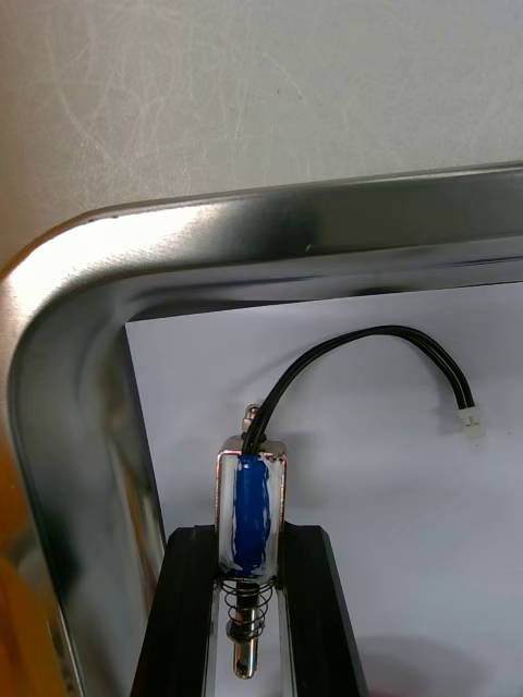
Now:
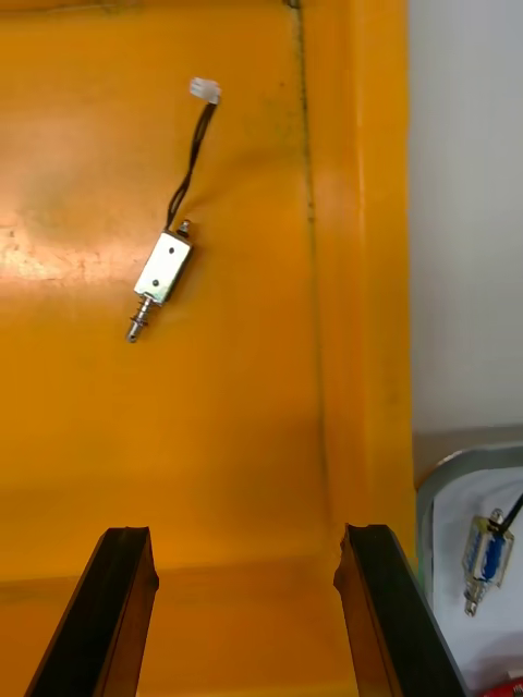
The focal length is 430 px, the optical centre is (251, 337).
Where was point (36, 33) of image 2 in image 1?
out of view
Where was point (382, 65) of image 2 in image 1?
out of view
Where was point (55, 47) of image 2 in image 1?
out of view
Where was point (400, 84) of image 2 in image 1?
out of view
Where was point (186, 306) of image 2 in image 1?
out of view
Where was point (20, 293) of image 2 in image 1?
out of view
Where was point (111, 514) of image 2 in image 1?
out of view
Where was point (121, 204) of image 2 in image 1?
out of view
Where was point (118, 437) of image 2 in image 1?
out of view
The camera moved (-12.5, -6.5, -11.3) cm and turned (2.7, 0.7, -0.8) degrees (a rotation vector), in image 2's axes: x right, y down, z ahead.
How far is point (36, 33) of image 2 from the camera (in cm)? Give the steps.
Same point in image 1: out of view, so can't triangulate
Depth by eye ≈ 18.1 cm
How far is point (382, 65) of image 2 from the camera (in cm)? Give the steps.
Same point in image 1: out of view, so can't triangulate
Depth by eye ≈ 12.5 cm
